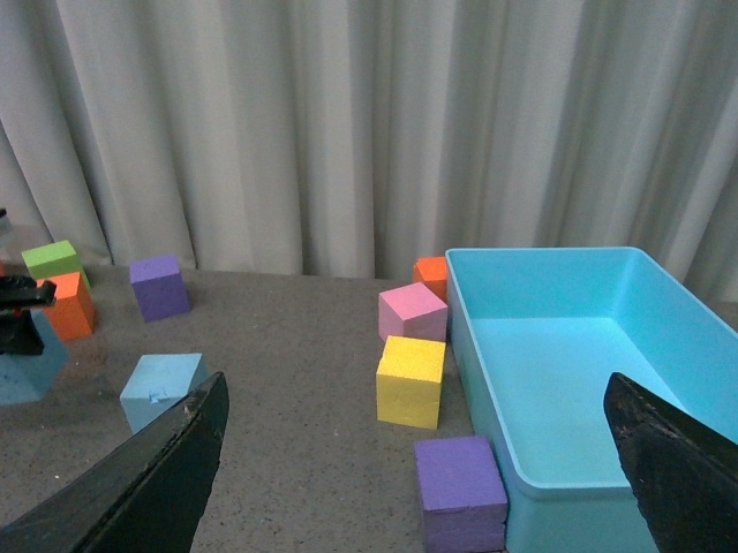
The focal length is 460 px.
Q1. I'm curious how wide the yellow cube is. [millimetres]
A1. approximately 59 mm

Q2. What's your best estimate of how long the yellow cube is (millimetres)?
A2. approximately 83 mm

